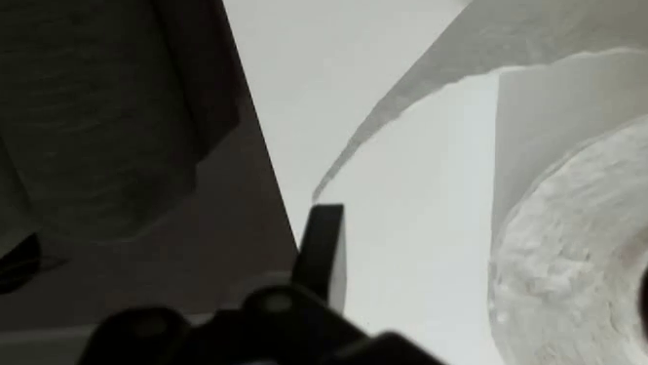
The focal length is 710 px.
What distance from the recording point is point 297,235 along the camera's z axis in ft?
1.770

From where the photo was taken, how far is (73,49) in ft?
2.928

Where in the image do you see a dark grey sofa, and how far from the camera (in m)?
[1,17], 0.877 m

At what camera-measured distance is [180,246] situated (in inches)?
61.73

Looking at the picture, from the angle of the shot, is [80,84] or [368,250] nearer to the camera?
[368,250]

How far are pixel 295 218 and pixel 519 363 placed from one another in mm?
352

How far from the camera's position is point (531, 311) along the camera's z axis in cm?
18.4

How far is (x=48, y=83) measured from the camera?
0.904 meters

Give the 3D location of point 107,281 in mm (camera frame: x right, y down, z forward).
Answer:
(-474, 218, 1669)

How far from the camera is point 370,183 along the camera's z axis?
0.503 meters

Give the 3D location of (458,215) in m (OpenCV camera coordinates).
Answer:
(0.095, 0.023, 0.496)

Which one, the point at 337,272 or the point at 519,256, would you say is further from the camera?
the point at 519,256

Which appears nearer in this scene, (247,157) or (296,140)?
(296,140)

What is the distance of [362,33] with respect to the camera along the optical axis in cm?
45.8

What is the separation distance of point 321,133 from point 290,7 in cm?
8.9

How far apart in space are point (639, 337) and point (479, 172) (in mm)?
301

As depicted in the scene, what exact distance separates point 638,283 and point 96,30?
2.724ft

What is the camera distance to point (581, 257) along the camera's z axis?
174 mm
